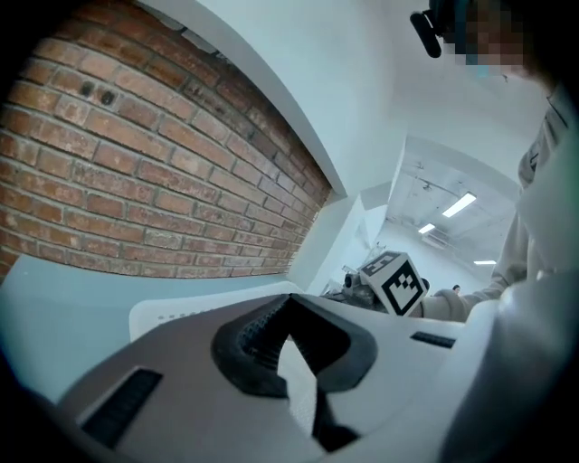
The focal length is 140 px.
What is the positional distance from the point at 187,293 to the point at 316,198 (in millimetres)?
807

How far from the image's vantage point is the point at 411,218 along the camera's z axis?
4146mm

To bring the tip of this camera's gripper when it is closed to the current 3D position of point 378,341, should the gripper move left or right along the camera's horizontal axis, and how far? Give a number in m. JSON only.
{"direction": "right", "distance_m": 0.030}

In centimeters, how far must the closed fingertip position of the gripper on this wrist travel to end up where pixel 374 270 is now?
10.8

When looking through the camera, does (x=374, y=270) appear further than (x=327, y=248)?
No

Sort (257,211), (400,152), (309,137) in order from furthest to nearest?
(400,152) → (257,211) → (309,137)

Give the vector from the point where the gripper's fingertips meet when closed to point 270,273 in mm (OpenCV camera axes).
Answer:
(-123, 234, 721)

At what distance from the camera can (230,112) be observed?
30.9 centimetres

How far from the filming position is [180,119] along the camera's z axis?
0.233 metres

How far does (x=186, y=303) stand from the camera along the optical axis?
0.154 m

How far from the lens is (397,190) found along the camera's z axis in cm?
312.9

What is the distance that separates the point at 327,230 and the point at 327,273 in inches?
14.82

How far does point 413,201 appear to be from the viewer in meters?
3.082

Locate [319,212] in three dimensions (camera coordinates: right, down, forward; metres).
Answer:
(0.215, -0.114, 0.943)

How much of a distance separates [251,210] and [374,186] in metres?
0.758

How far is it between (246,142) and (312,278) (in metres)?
0.838

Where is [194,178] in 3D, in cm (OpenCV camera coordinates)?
(-27.0, -14.2, 33.4)

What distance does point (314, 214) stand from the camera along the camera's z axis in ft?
2.975

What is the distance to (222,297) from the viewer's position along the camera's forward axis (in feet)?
0.668

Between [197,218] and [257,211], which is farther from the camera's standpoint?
[257,211]

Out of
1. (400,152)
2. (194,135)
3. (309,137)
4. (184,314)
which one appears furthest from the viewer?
(400,152)

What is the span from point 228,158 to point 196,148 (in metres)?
0.101

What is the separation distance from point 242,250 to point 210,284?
7.79 inches

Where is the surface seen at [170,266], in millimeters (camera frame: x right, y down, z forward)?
(-402, 130, 368)

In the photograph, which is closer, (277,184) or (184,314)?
(184,314)

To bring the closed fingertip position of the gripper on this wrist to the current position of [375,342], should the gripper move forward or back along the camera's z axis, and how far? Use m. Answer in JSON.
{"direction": "back", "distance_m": 0.068}

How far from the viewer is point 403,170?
228.1cm
